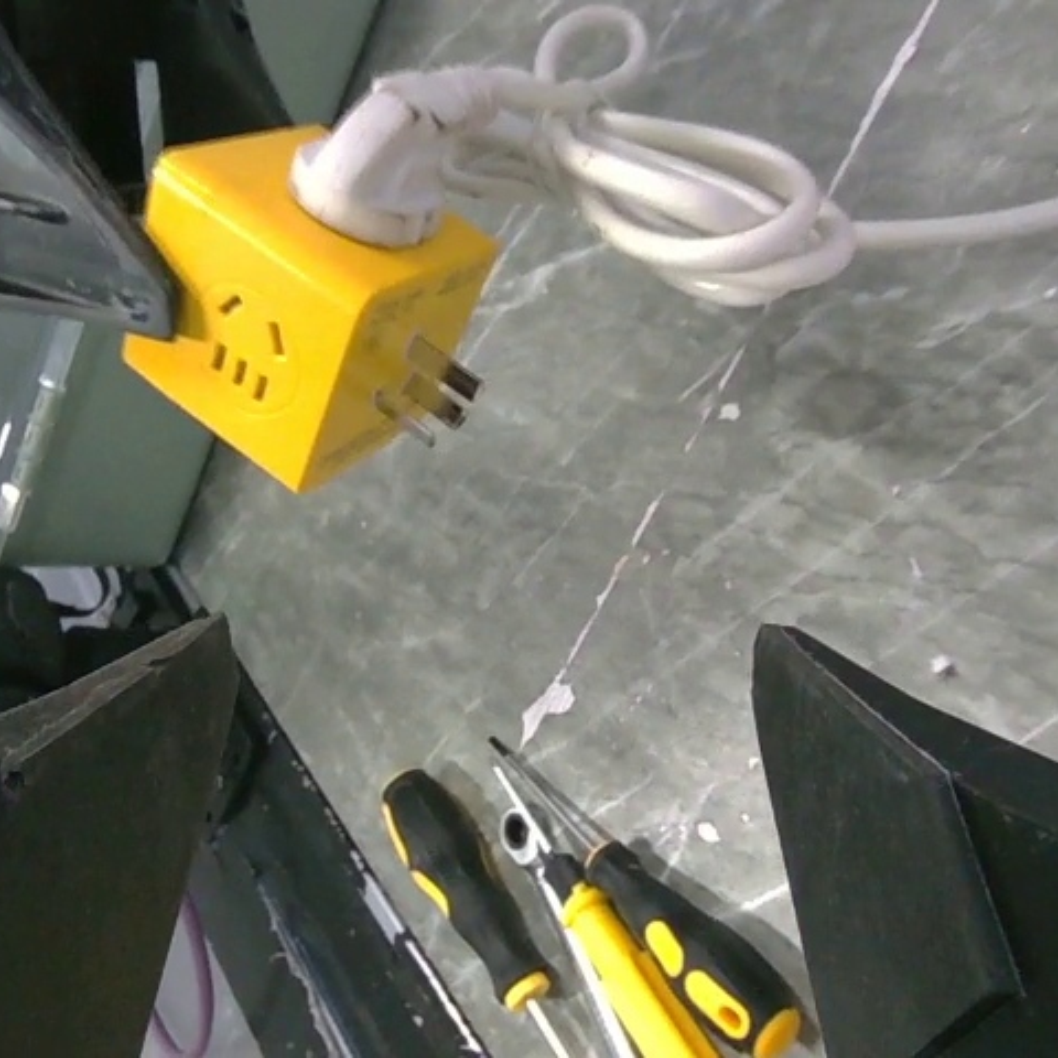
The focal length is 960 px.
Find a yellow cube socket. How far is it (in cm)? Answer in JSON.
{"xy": [305, 362], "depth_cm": 20.6}
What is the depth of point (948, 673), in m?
0.270
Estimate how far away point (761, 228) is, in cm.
19.4
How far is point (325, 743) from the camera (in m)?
0.468
